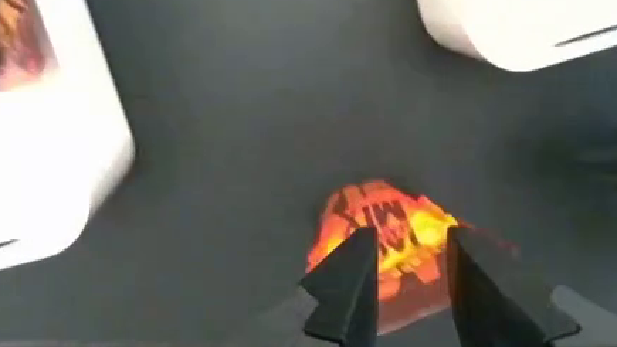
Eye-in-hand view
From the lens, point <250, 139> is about two hundred sixty-four millimetres away.
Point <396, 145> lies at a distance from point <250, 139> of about eighty-four millimetres.
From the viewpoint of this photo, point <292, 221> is two hundred seventy-seven millimetres away.
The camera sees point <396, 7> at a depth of two hundred forty-nine millimetres.
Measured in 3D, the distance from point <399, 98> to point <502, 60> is eighty-eight millimetres.
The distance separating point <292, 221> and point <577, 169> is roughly one hundred eighty-five millimetres.
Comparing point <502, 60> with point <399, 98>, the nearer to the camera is point <502, 60>.
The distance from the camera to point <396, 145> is two hundred sixty-eight millimetres.
